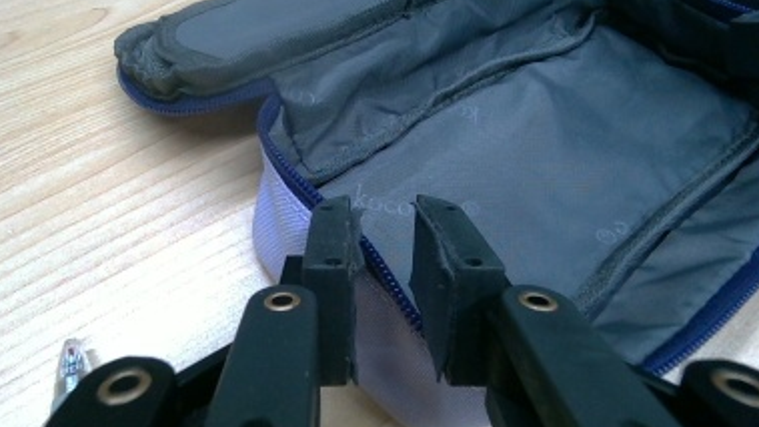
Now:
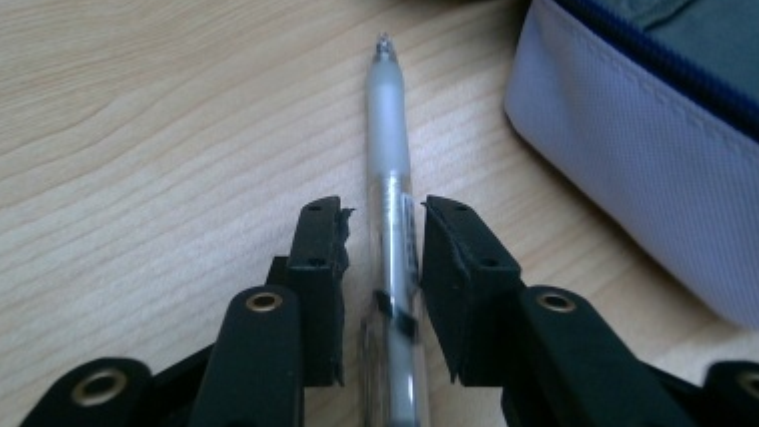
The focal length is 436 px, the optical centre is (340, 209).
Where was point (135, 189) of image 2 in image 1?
out of view
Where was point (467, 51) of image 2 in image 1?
[233, 169]
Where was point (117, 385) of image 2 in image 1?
on the gripper
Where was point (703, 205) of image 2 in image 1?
hidden
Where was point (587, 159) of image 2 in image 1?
hidden
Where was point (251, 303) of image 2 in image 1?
on the gripper
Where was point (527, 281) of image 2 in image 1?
hidden
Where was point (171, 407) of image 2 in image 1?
on the gripper
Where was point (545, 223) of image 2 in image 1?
hidden
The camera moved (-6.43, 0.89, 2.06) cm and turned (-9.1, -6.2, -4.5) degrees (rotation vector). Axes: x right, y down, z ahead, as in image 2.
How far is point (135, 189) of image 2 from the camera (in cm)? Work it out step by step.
Same point in image 1: out of view, so can't triangulate
Depth by eye ≈ 12.5 cm
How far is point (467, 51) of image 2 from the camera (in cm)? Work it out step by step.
Same point in image 1: (233, 169)
Lens distortion: small
With the camera's turn undone = (233, 169) rotated by (9.1, 6.2, 4.5) degrees = (286, 92)
Parallax in x = 286 - 467 = -181 px
Pixels from centre = 286 - 340 = -54 px
Depth = (focal length × move right - pixels from centre × move ahead) / parallax = (436 × (-6.43) - (-54) × 2.06) / (-181) = (-2803.48 - (-111.24)) / (-181) = -2692.24 / (-181) = 14.9 cm
